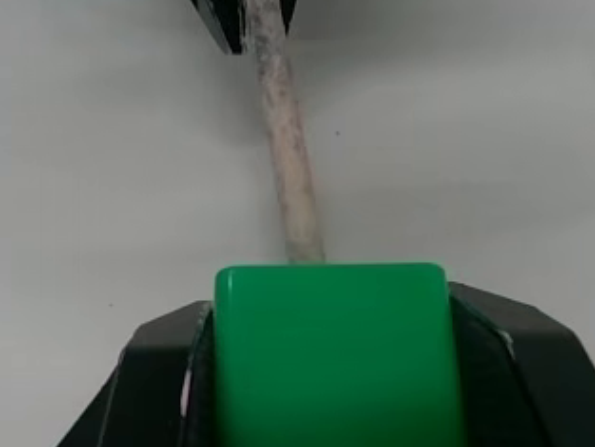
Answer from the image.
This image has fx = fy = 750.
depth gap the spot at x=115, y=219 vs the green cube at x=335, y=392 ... 4.1 cm.
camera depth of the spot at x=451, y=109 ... 13.6 cm.
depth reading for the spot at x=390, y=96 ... 13.4 cm.
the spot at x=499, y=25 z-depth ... 14.5 cm.
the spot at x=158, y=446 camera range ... 6.4 cm.
